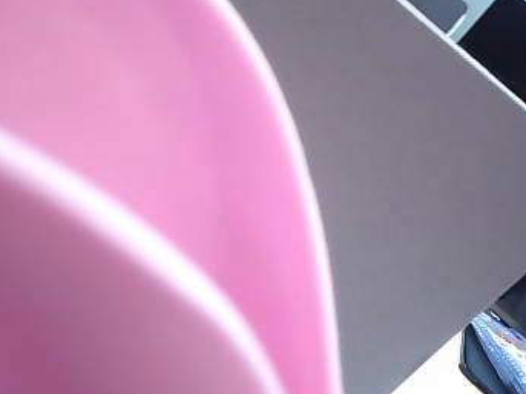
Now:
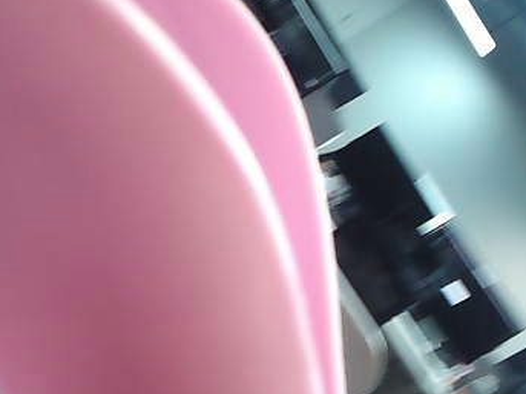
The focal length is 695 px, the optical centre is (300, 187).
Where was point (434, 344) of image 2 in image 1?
out of view
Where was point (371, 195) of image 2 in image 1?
[519, 64]
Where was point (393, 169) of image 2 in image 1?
out of view
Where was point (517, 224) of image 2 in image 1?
out of view
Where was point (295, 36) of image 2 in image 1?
out of view
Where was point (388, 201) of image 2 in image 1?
out of view
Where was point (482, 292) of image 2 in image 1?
out of view
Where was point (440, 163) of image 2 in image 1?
out of view
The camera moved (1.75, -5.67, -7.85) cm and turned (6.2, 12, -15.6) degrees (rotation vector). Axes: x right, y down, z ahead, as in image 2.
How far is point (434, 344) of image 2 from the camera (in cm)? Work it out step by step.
Match in image 1: out of view, so can't triangulate
Estimated depth ≈ 398.3 cm
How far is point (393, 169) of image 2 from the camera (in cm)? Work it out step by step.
Match in image 1: out of view, so can't triangulate
Estimated depth ≈ 366.7 cm
